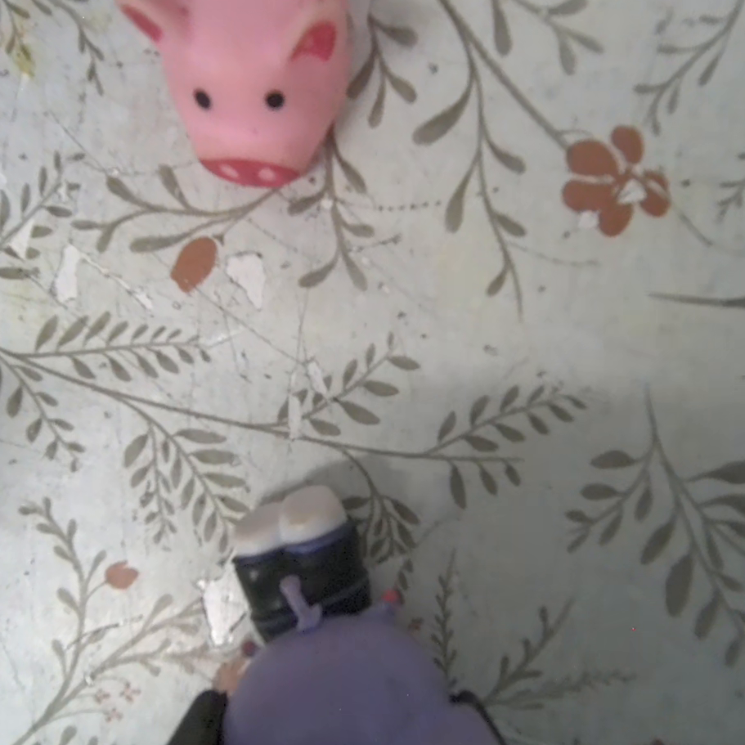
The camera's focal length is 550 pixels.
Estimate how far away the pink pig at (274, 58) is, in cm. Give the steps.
Actual size ≈ 2.9 cm
Edge pixels: (162, 58), (350, 58)
Apparent size = 350 − 162 = 188 px
Depth = focal length × actual size / apparent size = 550 × 2.9 / 188 = 8.5 cm
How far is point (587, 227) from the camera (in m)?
0.10
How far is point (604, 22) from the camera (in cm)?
10.0
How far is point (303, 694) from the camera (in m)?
0.08
